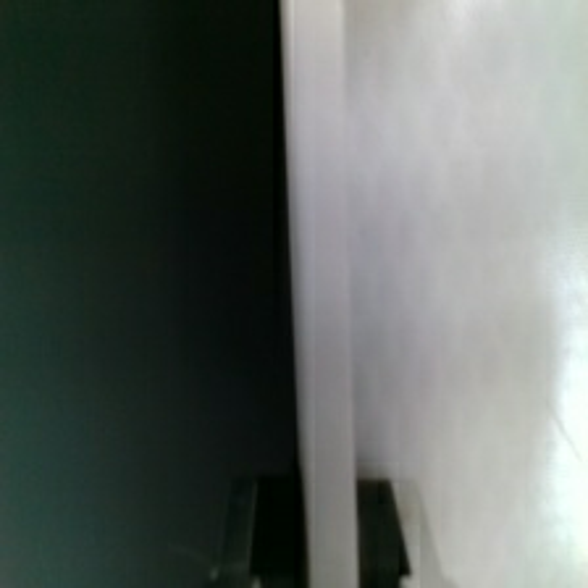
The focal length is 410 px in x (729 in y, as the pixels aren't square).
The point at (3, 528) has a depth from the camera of 113 mm.
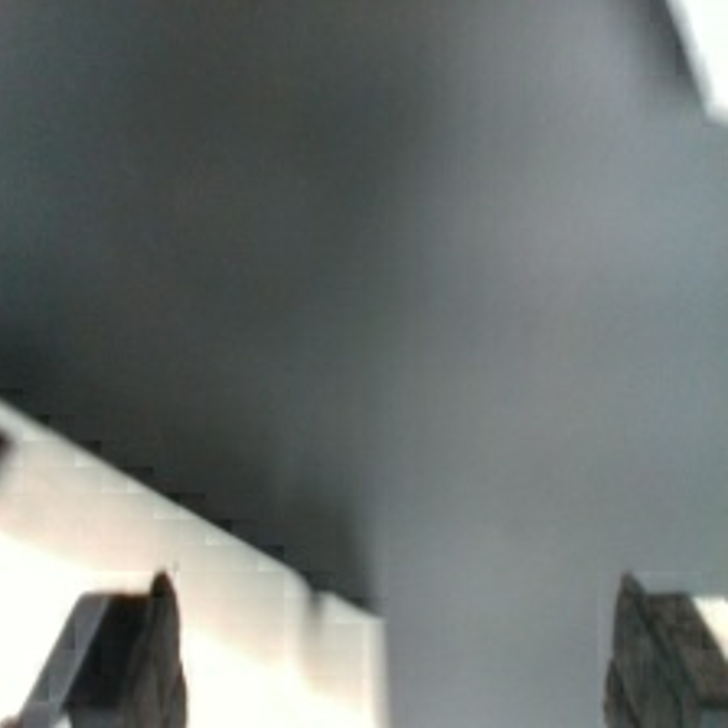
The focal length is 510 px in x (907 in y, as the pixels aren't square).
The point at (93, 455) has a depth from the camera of 160 mm.
